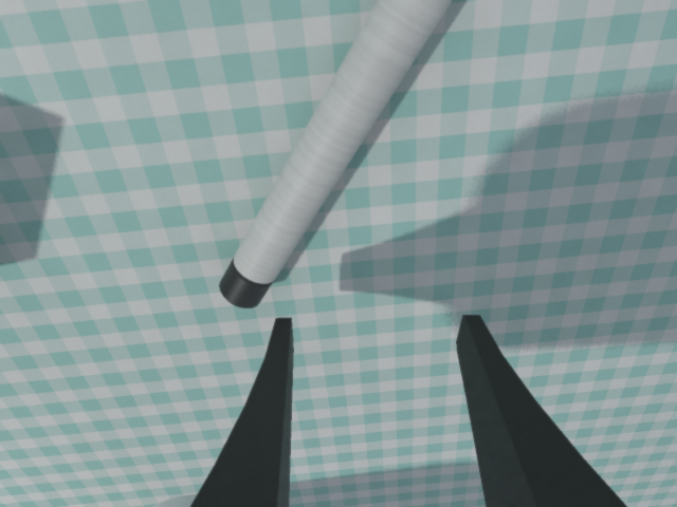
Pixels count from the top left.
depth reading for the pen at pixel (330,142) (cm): 9.2
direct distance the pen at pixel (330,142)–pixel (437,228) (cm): 3.7
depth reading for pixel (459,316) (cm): 13.5
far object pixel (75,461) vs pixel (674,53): pixel (75,461)
